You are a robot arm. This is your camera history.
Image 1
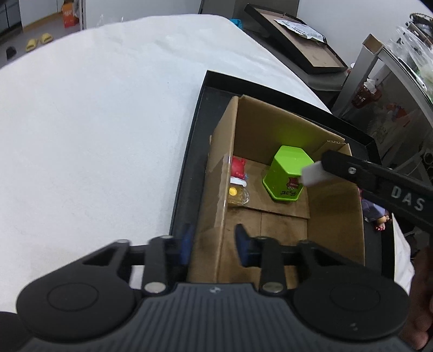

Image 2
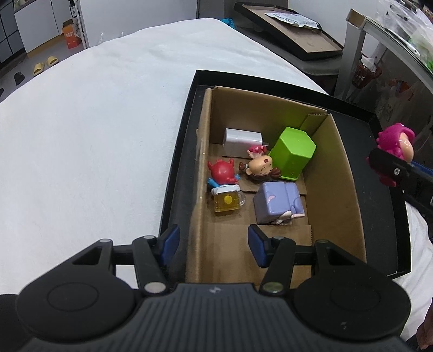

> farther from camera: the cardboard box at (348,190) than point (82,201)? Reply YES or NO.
NO
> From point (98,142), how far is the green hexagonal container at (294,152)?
~28.0 cm
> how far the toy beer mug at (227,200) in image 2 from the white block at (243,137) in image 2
~8.1 cm
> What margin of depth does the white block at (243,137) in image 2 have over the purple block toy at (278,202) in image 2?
~3.8 cm
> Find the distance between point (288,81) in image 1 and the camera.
~41.3 cm
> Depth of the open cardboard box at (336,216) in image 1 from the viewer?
~20.4 cm
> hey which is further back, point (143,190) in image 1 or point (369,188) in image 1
point (143,190) in image 1
